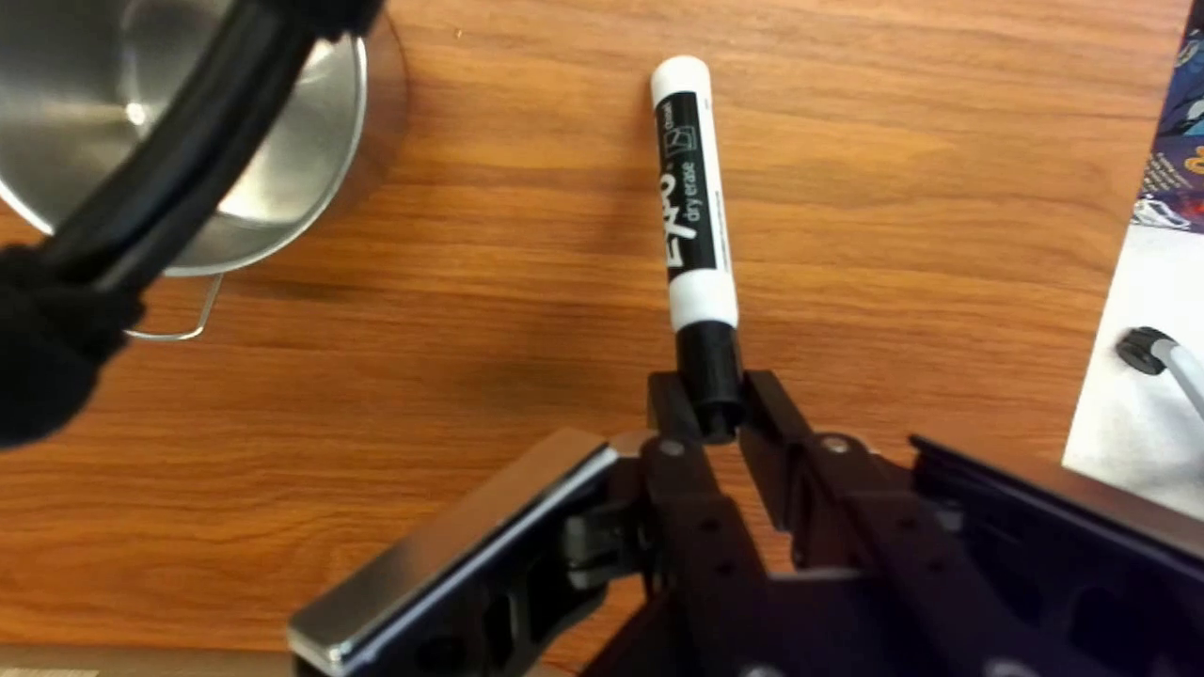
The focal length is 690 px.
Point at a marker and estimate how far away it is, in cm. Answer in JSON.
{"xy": [704, 311], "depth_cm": 17.2}
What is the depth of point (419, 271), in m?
0.250
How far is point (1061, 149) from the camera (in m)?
0.251
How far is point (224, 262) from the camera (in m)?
0.180
